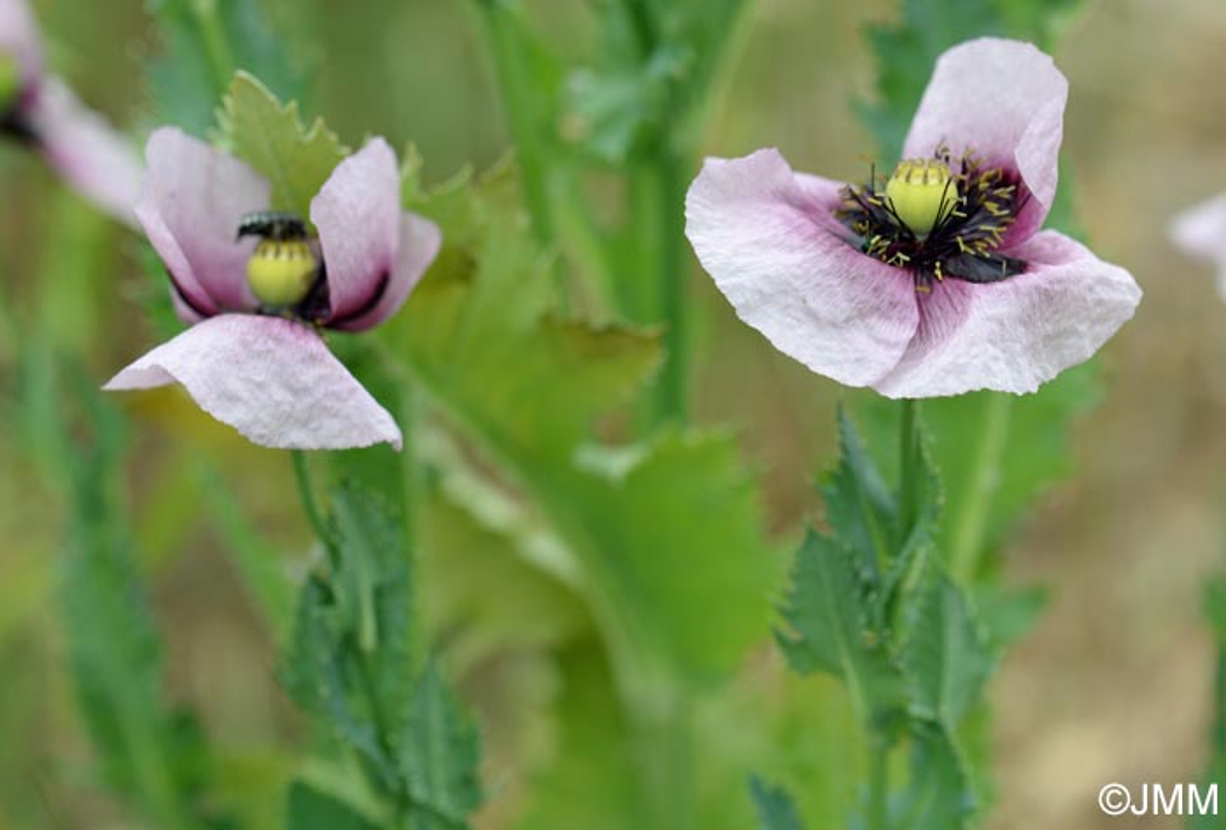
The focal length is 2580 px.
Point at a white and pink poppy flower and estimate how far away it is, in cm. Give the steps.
Location: (922, 246)
Edges: (708, 270), (1121, 270)
Size in the image = 1121 - 708 = 413 px
Physical size ~ 6.3 cm
Distance from the camera = focal length * physical size / size in the image = 2580 * 6.3 / 413 = 39.4 cm
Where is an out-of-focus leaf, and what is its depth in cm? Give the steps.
Location: (557, 414)
Edges: (417, 196), (739, 652)
Size in the image = sqrt((739 - 417)**2 + (652 - 196)**2) = 558 px
Physical size ~ 11.8 cm
Distance from the camera = focal length * physical size / size in the image = 2580 * 11.8 / 558 = 54.6 cm
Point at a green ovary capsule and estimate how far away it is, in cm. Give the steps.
Location: (922, 193)
Edges: (920, 235), (922, 160)
Size in the image = sqrt((922 - 920)**2 + (235 - 160)**2) = 75 px
Physical size ~ 1.2 cm
Distance from the camera = focal length * physical size / size in the image = 2580 * 1.2 / 75 = 41.3 cm
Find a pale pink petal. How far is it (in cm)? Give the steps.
Location: (265, 384)
Edges: (149, 352), (394, 422)
Size in the image = sqrt((394 - 149)**2 + (422 - 352)**2) = 255 px
Physical size ~ 3.8 cm
Distance from the camera = focal length * physical size / size in the image = 2580 * 3.8 / 255 = 38.4 cm
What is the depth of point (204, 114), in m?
0.516
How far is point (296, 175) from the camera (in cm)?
43.2
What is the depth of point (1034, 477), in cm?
55.9
